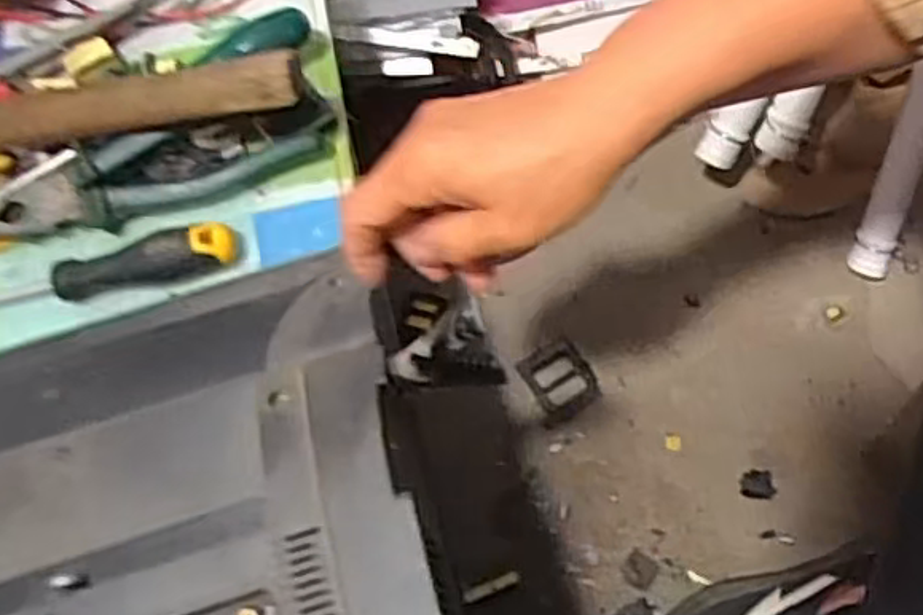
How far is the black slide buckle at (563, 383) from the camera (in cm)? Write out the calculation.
Edges: (542, 347), (578, 415)
Actual span ≈ 6.5 cm
Span in the image = sqrt((578 - 542)^2 + (415 - 347)^2) = 77 px
Focal length ≈ 950 px
Depth = focal length * actual span / span in the image = 950 * 6.5 / 77 = 80.2 cm
